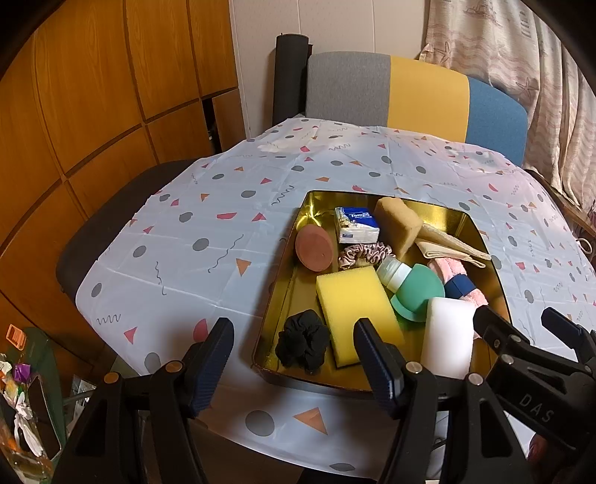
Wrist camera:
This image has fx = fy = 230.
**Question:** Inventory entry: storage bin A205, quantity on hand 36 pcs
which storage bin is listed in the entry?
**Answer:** A205

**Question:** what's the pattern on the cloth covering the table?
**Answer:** It's a light cloth printed with scattered grey dots, pink and orange shapes, and dark squiggles.

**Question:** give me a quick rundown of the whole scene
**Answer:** A gold tray full of small soft items, including sponge-like blocks and scrunchies, sits on a table covered with a patterned cloth. Black gripper fingers come in from the bottom and right edges. Behind are a grey, yellow and blue backrest, a patterned curtain and wood panelling on the left.

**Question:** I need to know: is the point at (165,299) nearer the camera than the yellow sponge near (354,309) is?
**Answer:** nope

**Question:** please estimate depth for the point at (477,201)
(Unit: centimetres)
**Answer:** 42.0 centimetres

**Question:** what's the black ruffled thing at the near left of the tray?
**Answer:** Looks like a black fabric scrunchie

